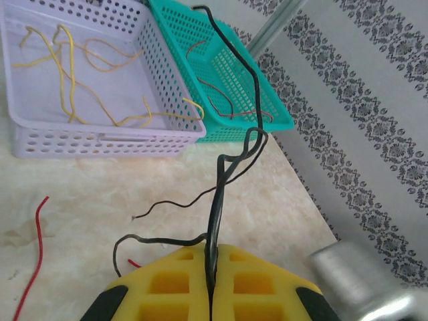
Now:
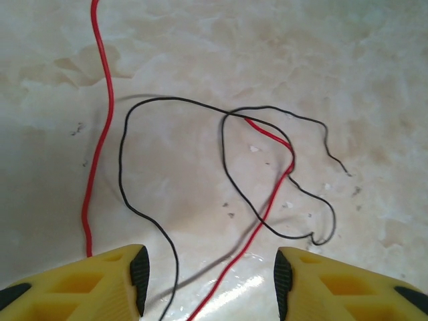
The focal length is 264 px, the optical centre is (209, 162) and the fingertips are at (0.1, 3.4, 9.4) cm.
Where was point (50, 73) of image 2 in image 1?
[1, 241]
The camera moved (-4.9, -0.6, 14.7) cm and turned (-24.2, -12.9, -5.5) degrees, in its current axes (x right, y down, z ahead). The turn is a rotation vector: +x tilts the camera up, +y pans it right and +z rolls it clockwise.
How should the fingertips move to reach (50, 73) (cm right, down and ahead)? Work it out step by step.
Match in image 1: (1, 241)
Lens distortion: too large to triangulate
Estimated depth ≈ 15.8 cm
Right of the camera ≈ -9.7 cm
Down from the camera ≈ -5.4 cm
Offset = (right, down, depth) − fingertips = (-9.7, -5.4, 15.8) − (0.1, 3.4, 9.4) = (-9.8, -8.8, 6.4) cm
Between the fingers? no
